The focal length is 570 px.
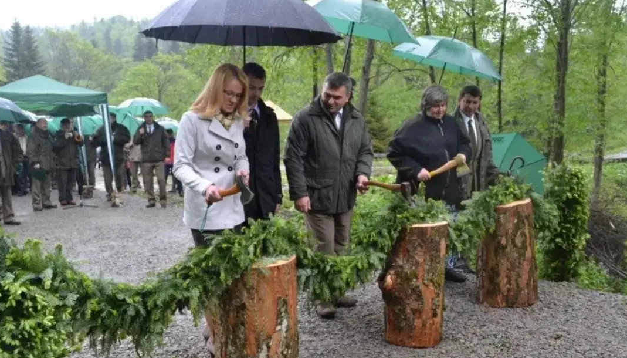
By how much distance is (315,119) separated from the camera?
4355 millimetres

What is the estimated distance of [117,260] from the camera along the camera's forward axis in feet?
24.7

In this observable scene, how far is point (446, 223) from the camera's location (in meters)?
4.15

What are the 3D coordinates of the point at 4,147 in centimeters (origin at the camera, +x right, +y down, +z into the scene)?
(-531, -54, 983)

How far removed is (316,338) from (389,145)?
203cm

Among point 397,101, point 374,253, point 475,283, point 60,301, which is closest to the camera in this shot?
point 60,301

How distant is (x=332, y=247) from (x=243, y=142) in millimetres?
1353

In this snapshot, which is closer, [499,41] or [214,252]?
[214,252]

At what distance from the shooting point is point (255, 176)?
3991 mm

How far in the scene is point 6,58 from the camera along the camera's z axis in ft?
173

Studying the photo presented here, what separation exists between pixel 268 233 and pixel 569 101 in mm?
10364

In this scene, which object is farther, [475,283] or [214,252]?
[475,283]

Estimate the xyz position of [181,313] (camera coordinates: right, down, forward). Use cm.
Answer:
(-72, 73, 311)

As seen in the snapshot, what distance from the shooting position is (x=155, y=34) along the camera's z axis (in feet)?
12.9

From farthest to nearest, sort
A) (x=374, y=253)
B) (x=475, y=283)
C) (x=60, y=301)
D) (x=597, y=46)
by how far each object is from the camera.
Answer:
1. (x=597, y=46)
2. (x=475, y=283)
3. (x=374, y=253)
4. (x=60, y=301)

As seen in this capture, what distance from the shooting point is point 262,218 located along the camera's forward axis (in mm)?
4062

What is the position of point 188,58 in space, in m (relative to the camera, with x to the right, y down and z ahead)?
(-2.74, -2.65, 12.46)

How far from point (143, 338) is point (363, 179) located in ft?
6.92

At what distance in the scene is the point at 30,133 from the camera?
11954 mm

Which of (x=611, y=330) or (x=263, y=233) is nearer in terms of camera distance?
(x=263, y=233)

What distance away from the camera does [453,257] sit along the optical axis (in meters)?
5.22

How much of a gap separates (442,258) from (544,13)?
8113mm

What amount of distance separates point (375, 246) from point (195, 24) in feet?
6.18
